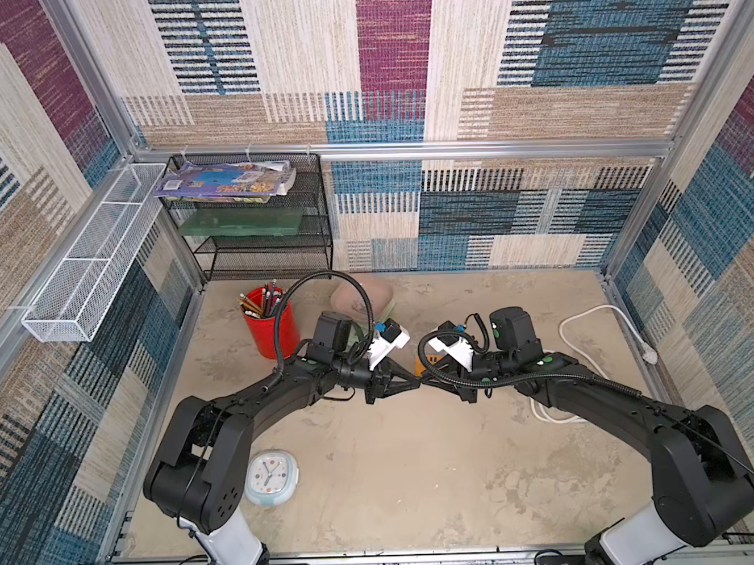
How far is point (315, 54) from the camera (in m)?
0.813
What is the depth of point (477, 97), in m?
0.887
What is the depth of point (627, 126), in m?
0.947
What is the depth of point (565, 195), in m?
1.089
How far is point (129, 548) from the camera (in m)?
0.798
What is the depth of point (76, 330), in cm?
64.3
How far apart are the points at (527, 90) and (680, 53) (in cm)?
28.8
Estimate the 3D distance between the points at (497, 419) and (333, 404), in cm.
36.8
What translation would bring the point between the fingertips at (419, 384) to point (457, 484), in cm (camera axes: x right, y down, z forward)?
8.0, 20.9, 4.7
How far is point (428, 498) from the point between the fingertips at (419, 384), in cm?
23.1
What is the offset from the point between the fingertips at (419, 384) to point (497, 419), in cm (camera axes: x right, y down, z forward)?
18.2, 10.1, 13.4
